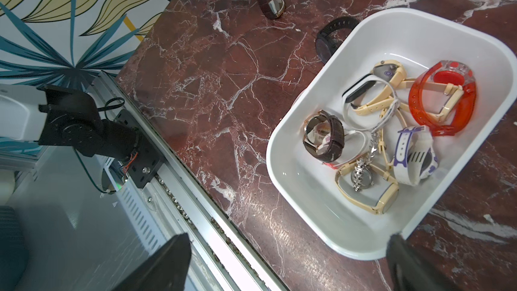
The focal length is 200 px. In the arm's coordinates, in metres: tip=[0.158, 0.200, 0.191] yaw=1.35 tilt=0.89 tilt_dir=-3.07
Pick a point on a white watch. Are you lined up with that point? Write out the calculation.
White watch: at (414, 163)
Where the gripper would land if lowered straight down: (326, 229)
Error right in the image ~ 0.096 m
Error up in the image ~ 0.061 m
Image right, in the arm's axes = (cos(yaw), sin(yaw)) = (cos(1.35), sin(1.35)) = (0.219, 0.976)
Image up, in the arm's axes = (-sin(yaw), cos(yaw)) = (-0.976, 0.219)
Move = error right * image right + error up * image up = 0.096 * (0.219, 0.976) + 0.061 * (-0.976, 0.219) = (-0.039, 0.107) m
Target = tip + move = (0.158, 0.200) + (-0.039, 0.107) = (0.119, 0.307) m
Distance to move = sqrt((-0.039)**2 + 0.107**2) = 0.114 m
Lined up (within 0.02 m)? 0.114 >= 0.02, so no
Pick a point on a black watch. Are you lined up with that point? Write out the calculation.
Black watch: at (326, 45)
Where the gripper would land if lowered straight down: (326, 229)
Error right in the image ~ 0.015 m
Error up in the image ~ 0.218 m
Image right, in the arm's axes = (cos(yaw), sin(yaw)) = (cos(1.35), sin(1.35)) = (0.219, 0.976)
Image up, in the arm's axes = (-sin(yaw), cos(yaw)) = (-0.976, 0.219)
Move = error right * image right + error up * image up = 0.015 * (0.219, 0.976) + 0.218 * (-0.976, 0.219) = (-0.209, 0.062) m
Target = tip + move = (0.158, 0.200) + (-0.209, 0.062) = (-0.051, 0.262) m
Distance to move = sqrt((-0.209)**2 + 0.062**2) = 0.218 m
Lined up (within 0.02 m)? 0.218 >= 0.02, so no
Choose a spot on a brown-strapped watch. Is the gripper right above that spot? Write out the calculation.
Brown-strapped watch: at (270, 0)
Where the gripper would land if lowered straight down: (326, 229)
Error right in the image ~ -0.076 m
Error up in the image ~ 0.340 m
Image right, in the arm's axes = (cos(yaw), sin(yaw)) = (cos(1.35), sin(1.35)) = (0.219, 0.976)
Image up, in the arm's axes = (-sin(yaw), cos(yaw)) = (-0.976, 0.219)
Move = error right * image right + error up * image up = -0.076 * (0.219, 0.976) + 0.340 * (-0.976, 0.219) = (-0.348, 0.000) m
Target = tip + move = (0.158, 0.200) + (-0.348, 0.000) = (-0.190, 0.200) m
Distance to move = sqrt((-0.348)**2 + 0.000**2) = 0.348 m
Lined up (within 0.02 m)? 0.348 >= 0.02, so no
